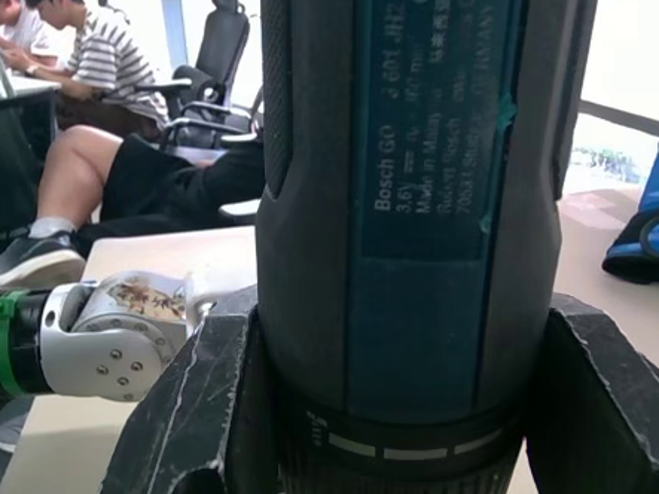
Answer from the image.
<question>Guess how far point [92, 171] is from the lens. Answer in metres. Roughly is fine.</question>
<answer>1.33 m, roughly.</answer>
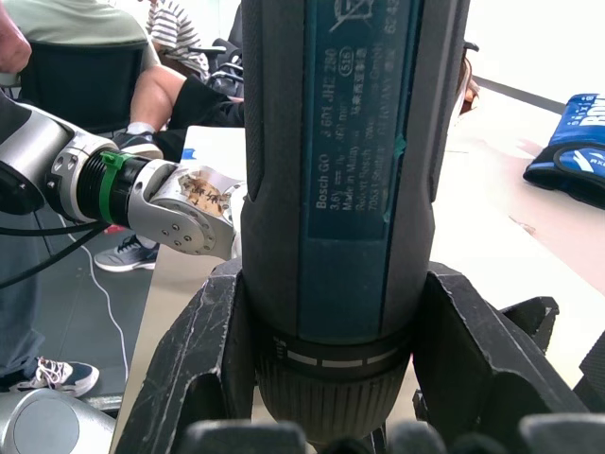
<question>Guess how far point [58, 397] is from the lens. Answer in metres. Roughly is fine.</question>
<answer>0.34 m, roughly.</answer>
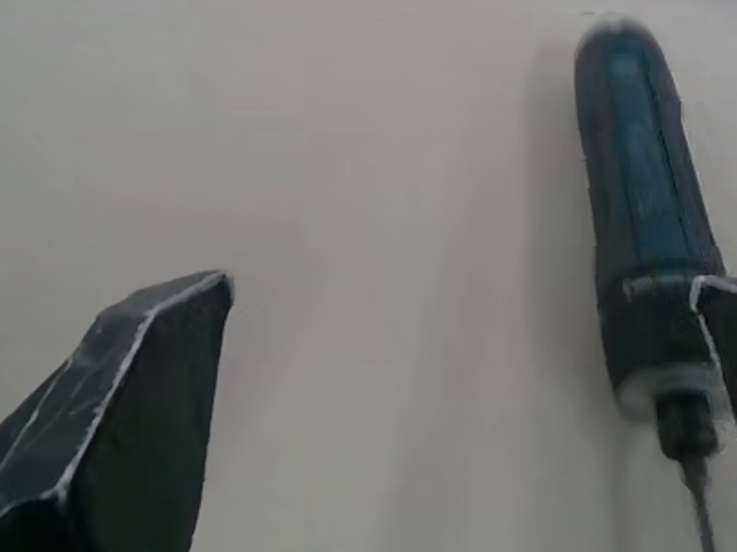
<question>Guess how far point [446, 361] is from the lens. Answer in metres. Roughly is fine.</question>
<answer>0.22 m, roughly.</answer>
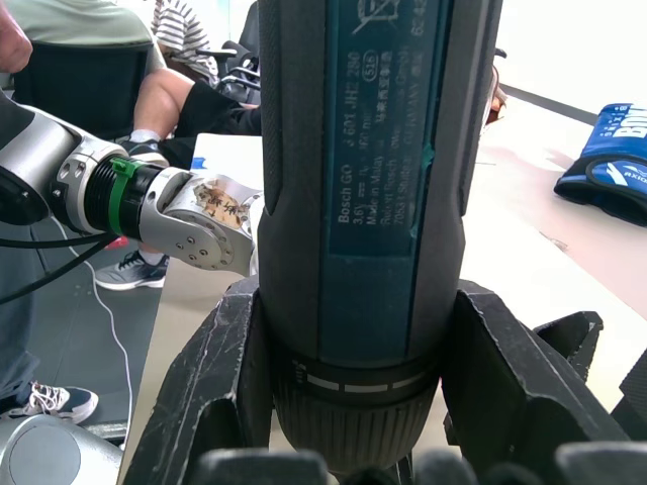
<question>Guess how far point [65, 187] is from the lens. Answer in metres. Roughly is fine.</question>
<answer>0.25 m, roughly.</answer>
